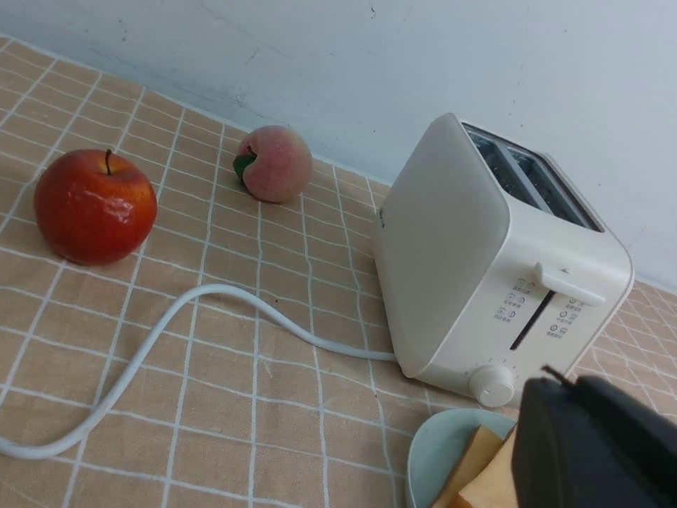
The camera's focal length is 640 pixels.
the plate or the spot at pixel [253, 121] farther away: the spot at pixel [253, 121]
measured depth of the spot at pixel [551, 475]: 3.7 inches
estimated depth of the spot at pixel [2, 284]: 15.5 inches
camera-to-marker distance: no marker in view
